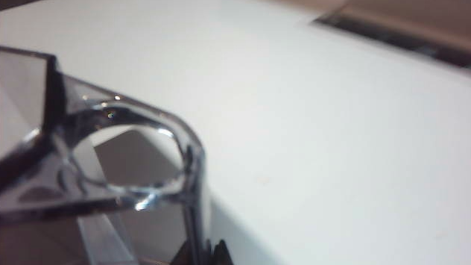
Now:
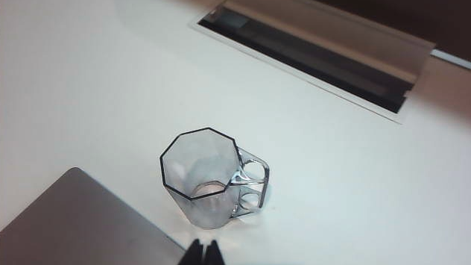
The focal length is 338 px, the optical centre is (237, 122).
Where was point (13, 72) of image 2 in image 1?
[102, 48]
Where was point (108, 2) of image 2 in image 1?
[212, 5]
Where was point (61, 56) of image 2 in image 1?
[154, 39]
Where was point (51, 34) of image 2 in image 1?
[150, 24]
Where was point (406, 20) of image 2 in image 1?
out of view
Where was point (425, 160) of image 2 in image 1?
out of view
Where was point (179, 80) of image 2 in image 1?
[285, 66]
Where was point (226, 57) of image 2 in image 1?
[346, 50]
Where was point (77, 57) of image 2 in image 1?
[171, 41]
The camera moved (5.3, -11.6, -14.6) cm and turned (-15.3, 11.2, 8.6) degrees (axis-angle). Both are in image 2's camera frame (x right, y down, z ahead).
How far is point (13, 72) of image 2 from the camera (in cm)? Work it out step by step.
Match in image 1: (102, 48)
Lens distortion: small
Corrected for the turn = (102, 48) rotated by (15.3, -11.2, -8.6) degrees = (-22, -38)
Disparity in y = -38 - 72 = -110 px
Pixels from centre = -38 - 122 = -160 px
Depth = (focal length × move down - pixels from centre × move ahead) / disparity = (338 × (-11.6) - (-160) × (-14.6)) / (-110) = (-3920.8 - 2336) / (-110) = -6256.8 / (-110) = 56.9 cm
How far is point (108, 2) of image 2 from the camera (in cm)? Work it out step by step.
Match in image 1: (212, 5)
Lens distortion: small
Corrected for the turn = (212, 5) rotated by (15.3, -11.2, -8.6) degrees = (106, -106)
Disparity in y = -106 - 2 = -108 px
Pixels from centre = -106 - 122 = -228 px
Depth = (focal length × move down - pixels from centre × move ahead) / disparity = (338 × (-11.6) - (-228) × (-14.6)) / (-108) = (-3920.8 - 3328.8) / (-108) = -7249.6 / (-108) = 67.1 cm
